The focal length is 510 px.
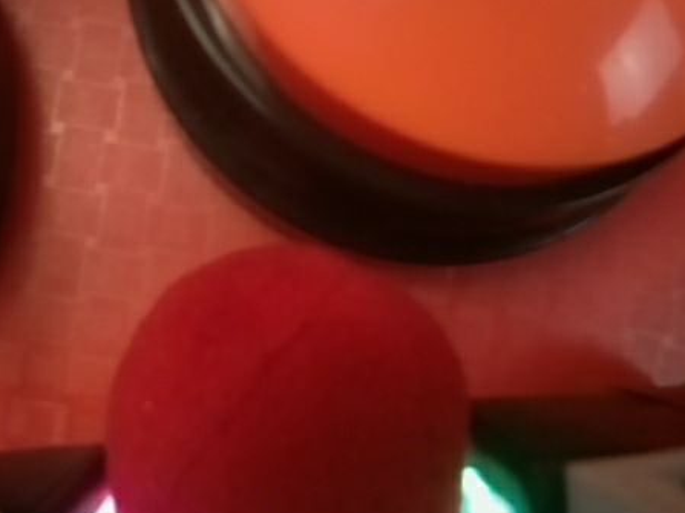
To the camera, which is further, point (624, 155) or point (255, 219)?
point (255, 219)

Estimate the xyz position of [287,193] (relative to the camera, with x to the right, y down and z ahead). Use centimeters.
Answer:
(-0.7, -0.8, 6.4)

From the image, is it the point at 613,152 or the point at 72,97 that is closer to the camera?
the point at 613,152

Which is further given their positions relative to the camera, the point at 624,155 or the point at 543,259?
the point at 543,259

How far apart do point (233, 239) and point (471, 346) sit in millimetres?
42

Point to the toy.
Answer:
[282, 461]

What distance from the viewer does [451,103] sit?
0.048 meters

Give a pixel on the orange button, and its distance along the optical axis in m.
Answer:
(475, 62), 0.049 m

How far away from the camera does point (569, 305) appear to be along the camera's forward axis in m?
0.088

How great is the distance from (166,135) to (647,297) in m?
0.085

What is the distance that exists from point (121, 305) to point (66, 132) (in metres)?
0.028

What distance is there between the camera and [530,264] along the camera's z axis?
8.6 centimetres

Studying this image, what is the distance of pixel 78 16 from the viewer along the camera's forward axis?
7.5cm

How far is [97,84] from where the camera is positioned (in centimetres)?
7.5

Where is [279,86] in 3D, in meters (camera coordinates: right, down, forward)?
(-0.006, -0.017, 0.051)

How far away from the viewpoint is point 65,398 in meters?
0.071

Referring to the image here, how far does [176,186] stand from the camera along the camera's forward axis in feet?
0.250

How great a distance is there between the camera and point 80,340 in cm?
7.2
